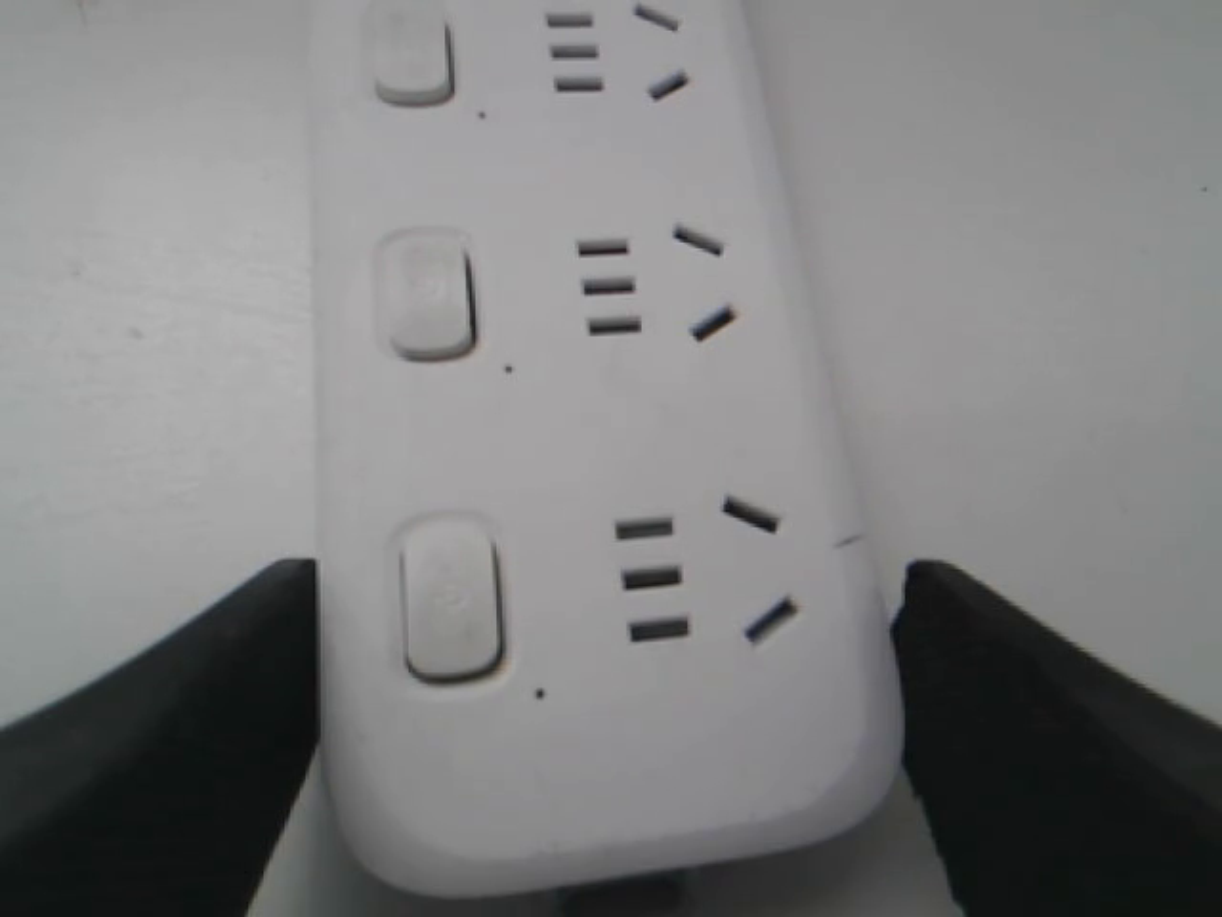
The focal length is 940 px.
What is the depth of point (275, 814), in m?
0.106
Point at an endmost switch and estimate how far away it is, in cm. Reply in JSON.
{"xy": [447, 554], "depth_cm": 11.5}
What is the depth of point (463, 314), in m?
0.126
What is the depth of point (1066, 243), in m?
0.178
